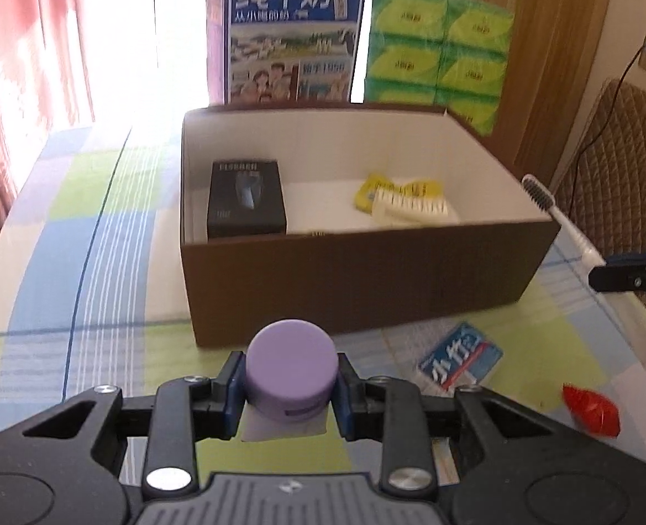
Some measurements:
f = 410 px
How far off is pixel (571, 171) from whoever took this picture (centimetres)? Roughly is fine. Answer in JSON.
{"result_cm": 92}
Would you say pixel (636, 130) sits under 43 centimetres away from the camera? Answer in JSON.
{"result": false}
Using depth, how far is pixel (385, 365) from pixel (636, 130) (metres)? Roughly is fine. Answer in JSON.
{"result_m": 0.87}
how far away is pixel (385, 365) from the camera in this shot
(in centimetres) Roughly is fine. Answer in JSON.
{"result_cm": 35}
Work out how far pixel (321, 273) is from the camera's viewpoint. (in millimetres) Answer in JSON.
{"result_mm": 303}
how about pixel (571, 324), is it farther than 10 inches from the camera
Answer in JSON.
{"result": true}
